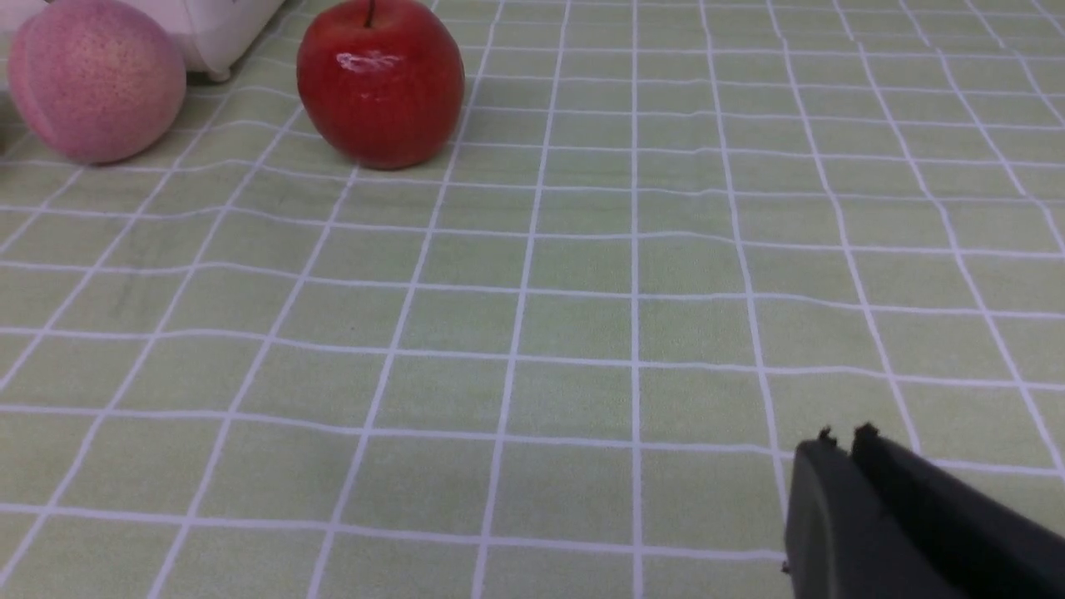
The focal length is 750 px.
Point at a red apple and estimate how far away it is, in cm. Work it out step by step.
Location: (382, 80)
Opposite edges: (297, 84), (463, 84)
Apparent size = 463 - 297 = 166 px
Real size ≈ 7.9 cm
Distance from the camera = focal length × real size / apparent size = 750 × 7.9 / 166 = 35.7 cm
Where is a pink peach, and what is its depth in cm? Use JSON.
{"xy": [96, 78], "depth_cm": 35.8}
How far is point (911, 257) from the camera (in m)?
0.33
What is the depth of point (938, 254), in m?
0.33
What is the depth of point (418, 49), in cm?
35.1
